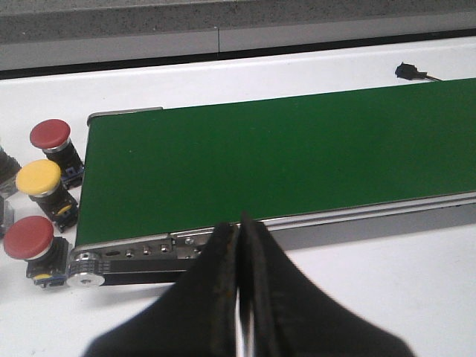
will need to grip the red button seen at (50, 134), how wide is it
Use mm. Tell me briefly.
Just about 38 millimeters.
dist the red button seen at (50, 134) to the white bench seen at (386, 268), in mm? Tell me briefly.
approx 359 millimeters
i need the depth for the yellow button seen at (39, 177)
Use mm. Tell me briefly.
Estimated at 333 millimeters.
